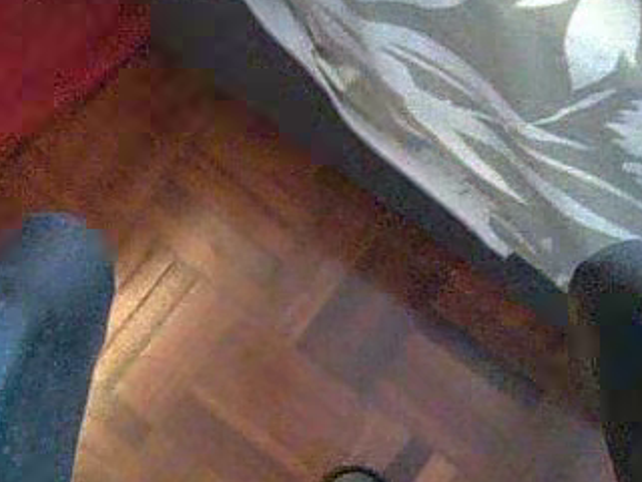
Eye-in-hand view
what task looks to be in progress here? Unclear, no object being handled
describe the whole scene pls The camera looks down at a wooden parquet floor in a blurry, grainy shot. Grey fabric with a white leaf-like pattern hangs in at the upper right, and a red surface shows in the top left corner. There's a blue shape at the left edge, a dark one at the right edge, and a small round dark-rimmed thing at the bottom.
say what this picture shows A blurry view down at a brown parquet floor, with grey and white patterned fabric at the upper right and something red in the top left corner.
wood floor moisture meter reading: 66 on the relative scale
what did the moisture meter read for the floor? 66 on the relative scale
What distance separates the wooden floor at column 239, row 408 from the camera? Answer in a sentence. Measured from the camera, the wooden floor at column 239, row 408 is 670 mm away.
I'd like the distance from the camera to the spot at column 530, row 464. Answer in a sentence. From the lens, the spot at column 530, row 464 is about 678 mm away.
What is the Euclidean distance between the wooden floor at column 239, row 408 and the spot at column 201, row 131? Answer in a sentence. Between the wooden floor at column 239, row 408 and the spot at column 201, row 131, the distance is 240 mm.
